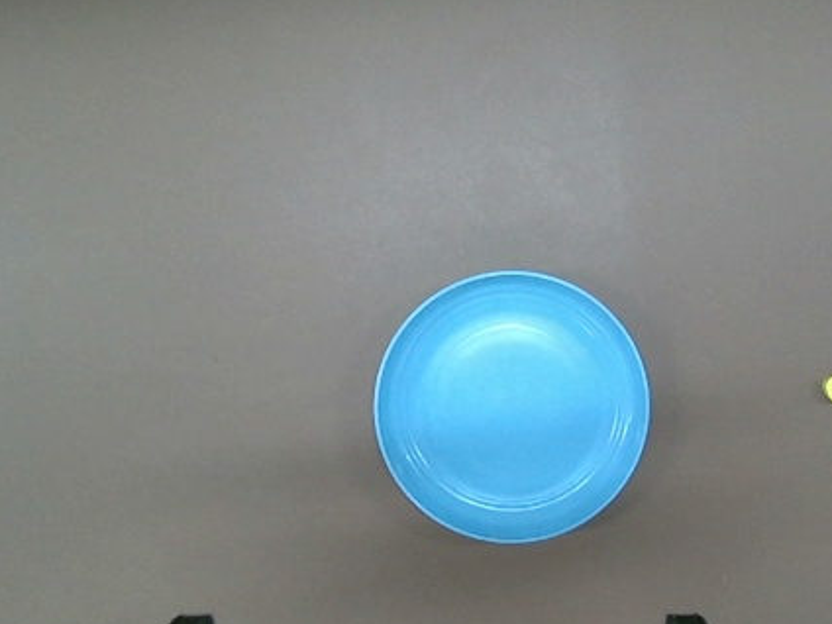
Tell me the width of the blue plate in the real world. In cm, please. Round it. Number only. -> 20
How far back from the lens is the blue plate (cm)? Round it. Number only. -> 56
